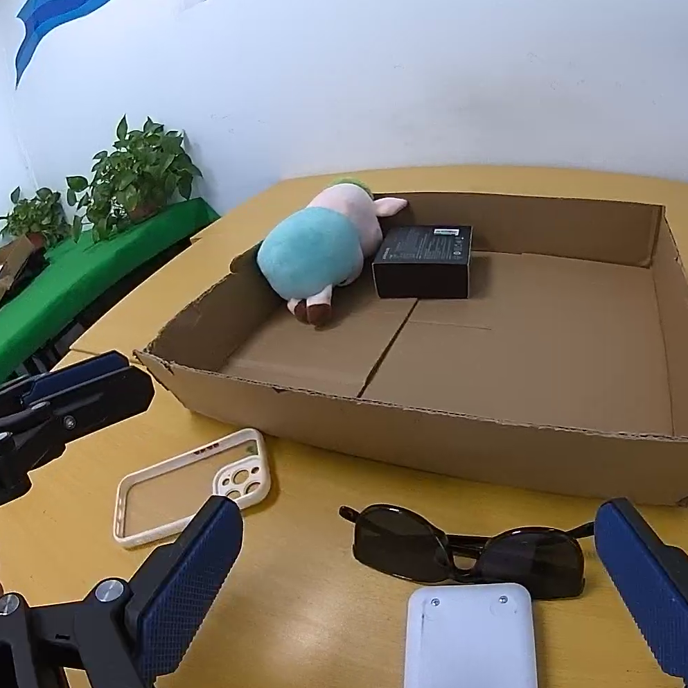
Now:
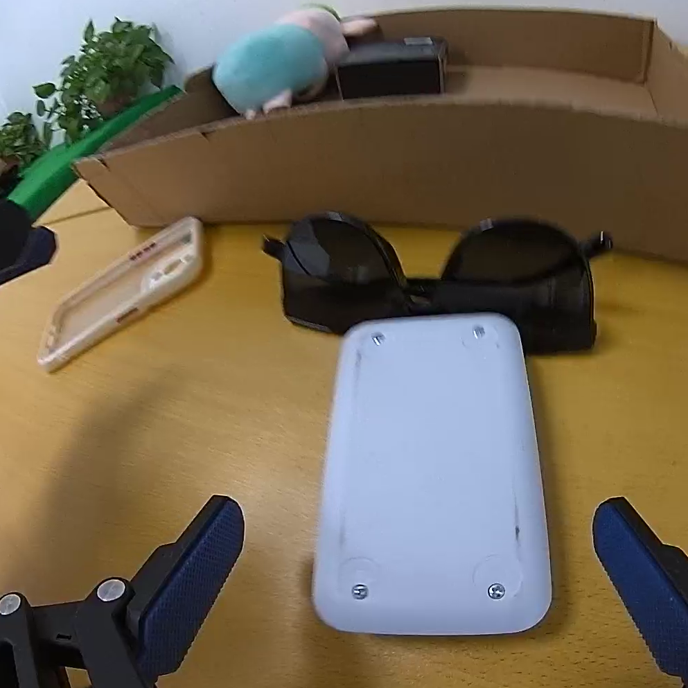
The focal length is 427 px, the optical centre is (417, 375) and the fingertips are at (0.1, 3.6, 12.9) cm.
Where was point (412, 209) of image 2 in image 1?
[450, 466]
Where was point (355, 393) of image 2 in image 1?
[422, 642]
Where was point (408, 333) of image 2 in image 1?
[455, 599]
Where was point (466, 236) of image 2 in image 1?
[496, 536]
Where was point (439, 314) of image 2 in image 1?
[476, 584]
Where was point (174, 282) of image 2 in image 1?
[247, 500]
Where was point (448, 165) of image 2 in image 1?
[484, 452]
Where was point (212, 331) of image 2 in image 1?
[288, 555]
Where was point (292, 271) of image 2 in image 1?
[362, 532]
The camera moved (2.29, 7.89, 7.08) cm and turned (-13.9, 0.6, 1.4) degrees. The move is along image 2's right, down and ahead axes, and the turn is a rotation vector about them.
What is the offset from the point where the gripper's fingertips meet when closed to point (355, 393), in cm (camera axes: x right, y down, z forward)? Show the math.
In image 1: (422, 642)
Lens distortion: too large to triangulate
Depth: about 13.8 cm
Right of the camera = (x - centre x) * depth / focal length = (355 - 417) * 13.8 / 427 = -2.0 cm
Down from the camera = (y - centre y) * depth / focal length = (393 - 375) * 13.8 / 427 = 0.6 cm
Offset = (right, down, depth) - fingertips = (-2.0, 0.6, 13.8) - (0.1, 3.6, 12.9) = (-2.1, -3.0, 0.9) cm
If I closed now, would that point be between the fingertips? no
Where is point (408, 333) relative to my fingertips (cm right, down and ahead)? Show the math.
In image 1: (455, 599)
Lens distortion: too large to triangulate
Depth: about 14.9 cm
Right of the camera = (x - centre x) * depth / focal length = (408 - 417) * 14.9 / 427 = -0.3 cm
Down from the camera = (y - centre y) * depth / focal length = (333 - 375) * 14.9 / 427 = -1.5 cm
Offset = (right, down, depth) - fingertips = (-0.3, -1.5, 14.9) - (0.1, 3.6, 12.9) = (-0.4, -5.1, 2.0) cm
If I closed now, would that point be between the fingertips? no
